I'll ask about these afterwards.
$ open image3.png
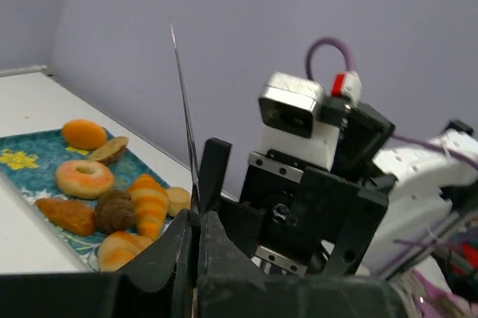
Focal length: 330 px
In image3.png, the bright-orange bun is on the left.
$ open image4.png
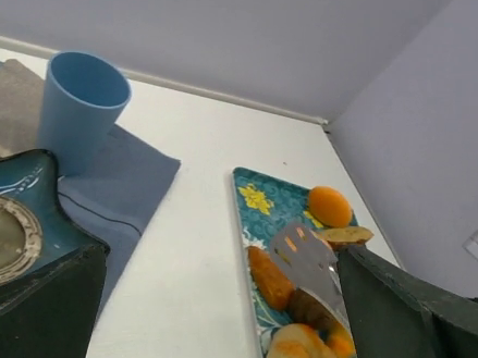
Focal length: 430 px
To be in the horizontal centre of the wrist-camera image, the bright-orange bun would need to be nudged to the left.
